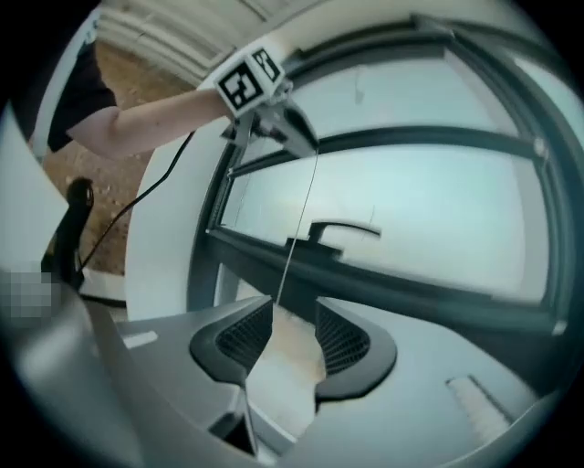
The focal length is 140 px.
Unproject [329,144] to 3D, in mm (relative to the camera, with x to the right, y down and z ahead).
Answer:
(64, -147, 223)

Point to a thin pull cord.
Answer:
[301,218]

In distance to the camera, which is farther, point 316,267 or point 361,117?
point 361,117

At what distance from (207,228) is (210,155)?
11.42 inches

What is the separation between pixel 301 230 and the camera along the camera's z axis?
305 mm

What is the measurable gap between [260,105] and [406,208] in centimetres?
27.6

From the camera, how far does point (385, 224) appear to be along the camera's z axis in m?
0.208

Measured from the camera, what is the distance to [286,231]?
0.332m

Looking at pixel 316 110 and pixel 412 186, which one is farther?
pixel 316 110

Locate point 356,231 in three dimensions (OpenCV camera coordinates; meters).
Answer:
(0.111, 0.009, 0.233)

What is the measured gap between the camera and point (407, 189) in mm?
195

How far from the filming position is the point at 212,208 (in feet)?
1.508

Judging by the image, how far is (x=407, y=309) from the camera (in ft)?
0.358

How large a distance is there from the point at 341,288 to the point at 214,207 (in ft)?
1.566

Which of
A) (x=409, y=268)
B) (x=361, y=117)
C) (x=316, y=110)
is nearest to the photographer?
(x=409, y=268)

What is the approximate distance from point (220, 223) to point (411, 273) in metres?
0.530

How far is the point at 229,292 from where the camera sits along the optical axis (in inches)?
17.64

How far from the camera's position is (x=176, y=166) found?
37.6cm
